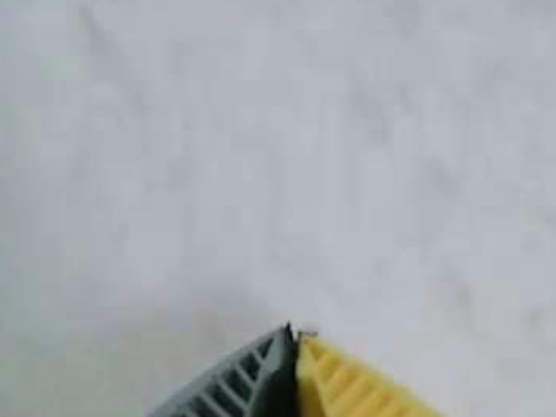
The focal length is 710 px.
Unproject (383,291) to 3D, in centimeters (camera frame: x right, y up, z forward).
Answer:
(2.0, -1.6, 13.6)

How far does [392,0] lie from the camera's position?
0.489 ft

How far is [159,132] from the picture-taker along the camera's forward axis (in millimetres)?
149

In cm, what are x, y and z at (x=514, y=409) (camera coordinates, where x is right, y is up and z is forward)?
(4.4, -3.8, 12.8)

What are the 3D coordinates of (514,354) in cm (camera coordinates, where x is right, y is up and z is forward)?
(4.5, -2.8, 13.0)

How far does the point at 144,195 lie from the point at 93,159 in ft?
0.04

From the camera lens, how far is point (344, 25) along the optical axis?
0.15 meters

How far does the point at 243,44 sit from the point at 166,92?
0.02m

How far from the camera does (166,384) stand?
13.7 centimetres

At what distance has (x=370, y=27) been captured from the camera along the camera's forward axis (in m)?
0.15

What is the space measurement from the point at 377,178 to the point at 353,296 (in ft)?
0.08

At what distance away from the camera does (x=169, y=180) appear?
0.480ft

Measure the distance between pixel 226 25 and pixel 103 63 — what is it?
0.03 metres

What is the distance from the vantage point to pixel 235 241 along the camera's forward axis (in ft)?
0.47

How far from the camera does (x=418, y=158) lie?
0.14 metres

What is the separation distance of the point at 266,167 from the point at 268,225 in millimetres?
12

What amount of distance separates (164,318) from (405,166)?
0.184ft

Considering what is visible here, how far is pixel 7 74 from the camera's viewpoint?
6.15 inches
